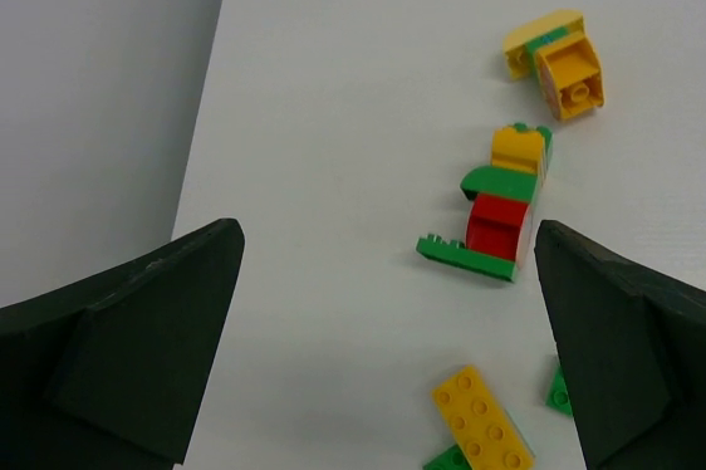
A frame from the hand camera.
To bring the yellow block near column 518, row 150 over to the yellow-orange lego near column 484, row 432, does the robot need to move it down or up in the image?
down
Is the width of the yellow block near column 518, row 150 greater than 0.7 inches? Yes or no?
Yes
Should the yellow block near column 518, row 150 be moved right or left so that it lands in the horizontal middle of the photo?
left
